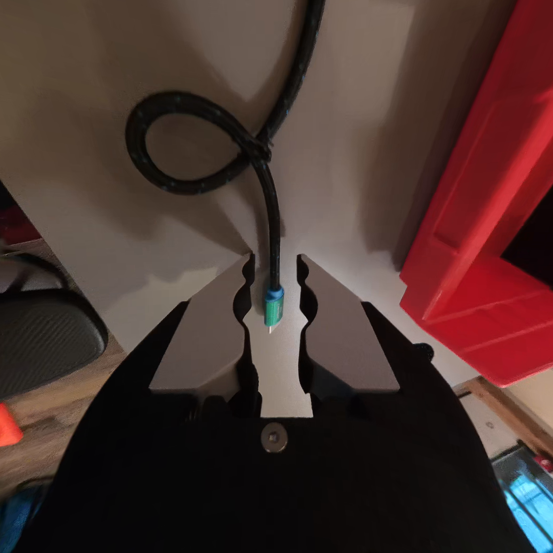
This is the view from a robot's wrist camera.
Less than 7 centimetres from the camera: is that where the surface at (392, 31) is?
no
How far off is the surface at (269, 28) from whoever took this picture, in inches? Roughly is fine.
approx. 4 inches
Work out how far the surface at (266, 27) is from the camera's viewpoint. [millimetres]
approx. 95 millimetres
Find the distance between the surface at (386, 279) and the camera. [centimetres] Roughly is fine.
approx. 22 centimetres
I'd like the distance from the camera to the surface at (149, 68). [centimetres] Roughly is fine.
approx. 9 centimetres
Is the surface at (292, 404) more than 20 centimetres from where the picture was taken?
yes
